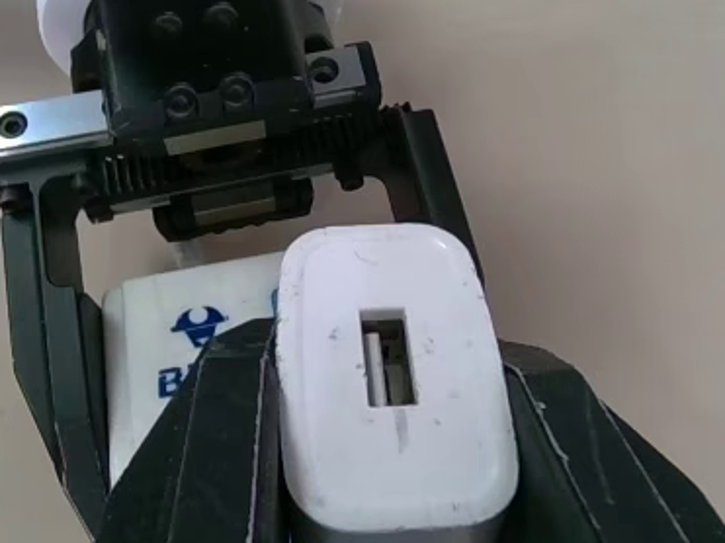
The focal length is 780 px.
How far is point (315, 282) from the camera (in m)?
0.085
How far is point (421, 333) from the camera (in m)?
0.081
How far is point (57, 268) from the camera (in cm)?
14.4
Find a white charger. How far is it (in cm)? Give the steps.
Pixel: (395, 415)
Edge pixels: (284, 453), (512, 437)
Size in pixels = √((512 − 284)² + (453 − 437)²) = 229 px
Actual size ≈ 2.2 cm
Distance from the camera = focal length × actual size / size in pixels = 780 × 2.2 / 229 = 7.5 cm
